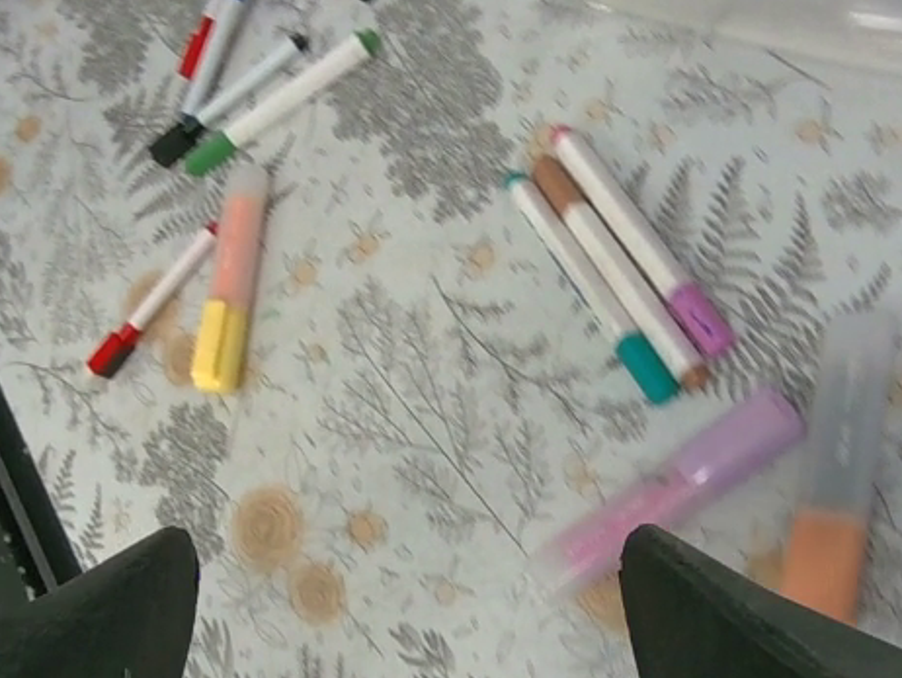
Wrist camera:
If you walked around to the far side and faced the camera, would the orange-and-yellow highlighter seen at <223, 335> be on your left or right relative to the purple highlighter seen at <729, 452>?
right
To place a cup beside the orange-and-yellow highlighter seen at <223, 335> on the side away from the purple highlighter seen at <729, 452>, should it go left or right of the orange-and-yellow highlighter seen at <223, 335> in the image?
left
